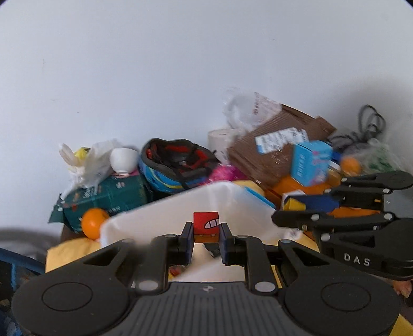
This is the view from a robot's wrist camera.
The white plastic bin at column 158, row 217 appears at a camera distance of 346 millimeters.
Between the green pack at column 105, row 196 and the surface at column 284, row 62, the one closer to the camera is the green pack at column 105, row 196.
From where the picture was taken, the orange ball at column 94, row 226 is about 420 millimeters away.
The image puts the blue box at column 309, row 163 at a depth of 407 millimeters.
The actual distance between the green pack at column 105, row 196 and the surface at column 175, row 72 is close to 436 millimeters.
